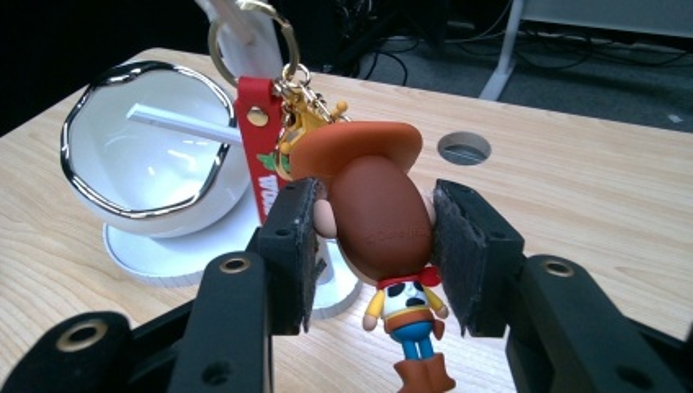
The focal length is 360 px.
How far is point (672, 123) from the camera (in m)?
1.257
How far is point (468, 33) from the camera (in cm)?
184.1
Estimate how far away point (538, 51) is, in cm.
166.5
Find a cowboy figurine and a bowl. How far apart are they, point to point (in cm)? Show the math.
Cowboy figurine: at (373, 213), depth ≈ 9.5 cm
Bowl: at (159, 179), depth ≈ 30.8 cm
Offset across the image ≈ 17.1 cm
Depth offset = 30.8 − 9.5 = 21.3 cm
Distance = √(offset across the image² + depth offset²) = √(17.1² + 21.3²) = 27.3 cm
